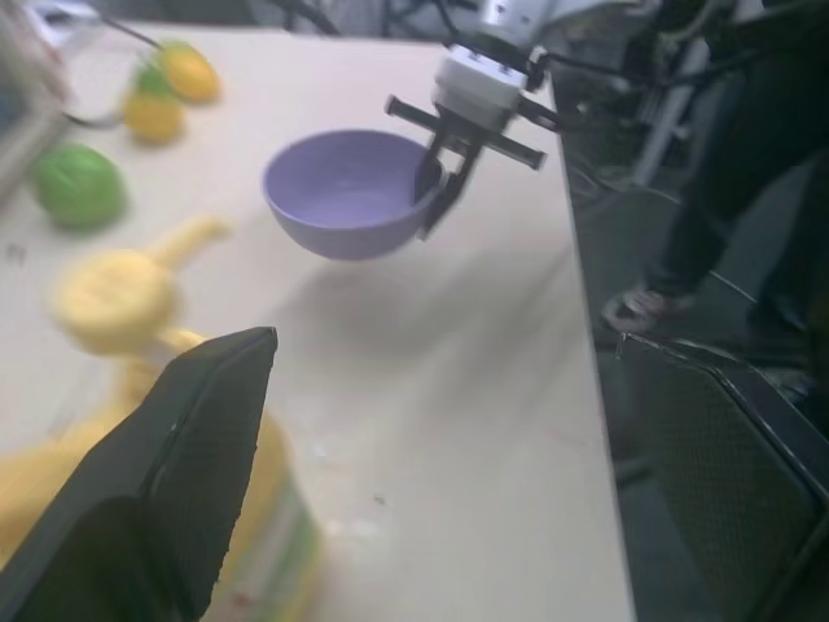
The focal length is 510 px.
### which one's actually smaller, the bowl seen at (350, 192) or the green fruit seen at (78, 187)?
green fruit

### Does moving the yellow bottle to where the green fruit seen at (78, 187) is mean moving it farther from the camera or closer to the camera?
farther

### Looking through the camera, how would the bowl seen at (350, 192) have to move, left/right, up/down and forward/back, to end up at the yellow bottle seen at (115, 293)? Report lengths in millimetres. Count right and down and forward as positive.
(-38, 90, -256)

